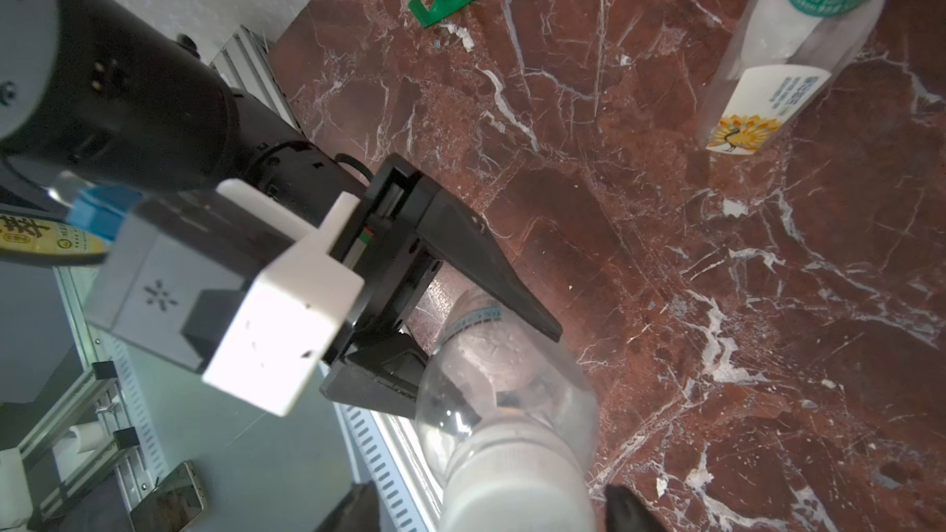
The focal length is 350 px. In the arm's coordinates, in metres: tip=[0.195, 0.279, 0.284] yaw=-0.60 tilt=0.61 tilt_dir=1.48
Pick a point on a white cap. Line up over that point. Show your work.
White cap: at (518, 520)
Going straight down, the gripper lands at: (490, 499)
Offset right in the picture ≈ 0.011 m
Offset up in the picture ≈ 0.003 m
Picture right, in the arm's axes = (cos(yaw), sin(yaw)) = (cos(-0.60), sin(-0.60)) = (0.825, -0.565)
Picture up, in the arm's axes = (-sin(yaw), cos(yaw)) = (0.565, 0.825)
Move = offset right * picture right + offset up * picture up = 0.011 * (0.825, -0.565) + 0.003 * (0.565, 0.825) = (0.011, -0.004) m
New position = tip + move = (0.195, 0.279) + (0.011, -0.004) = (0.206, 0.275) m
Length of the move = sqrt(0.011^2 + (-0.004)^2) = 0.012 m
Lined up to begin with (within 0.02 m)? 0.012 < 0.02, so yes
